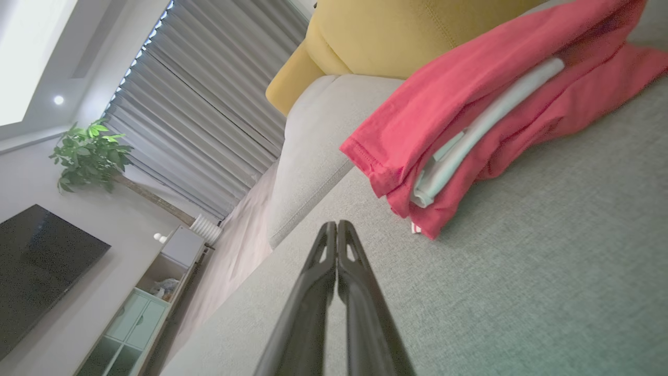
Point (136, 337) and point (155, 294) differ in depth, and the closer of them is point (136, 337).
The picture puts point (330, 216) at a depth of 1 foot.
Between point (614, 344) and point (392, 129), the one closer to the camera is point (614, 344).
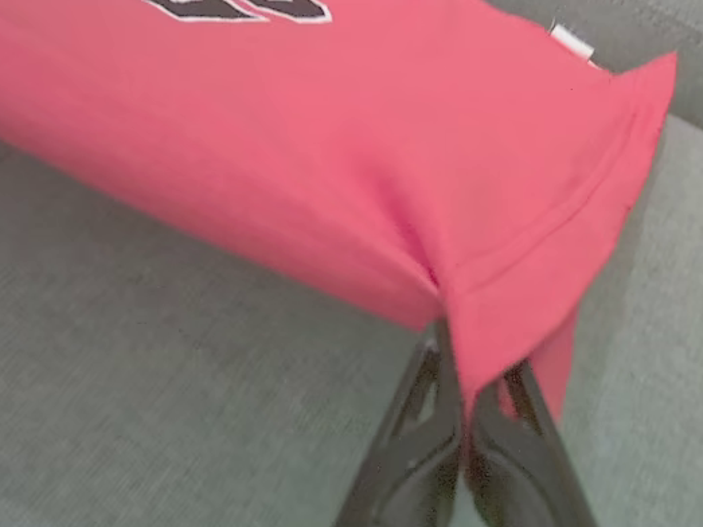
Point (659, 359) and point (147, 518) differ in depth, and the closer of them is point (147, 518).
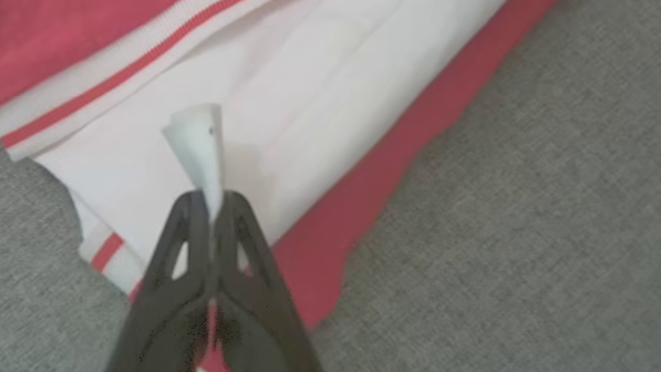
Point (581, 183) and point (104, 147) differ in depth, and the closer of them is point (104, 147).
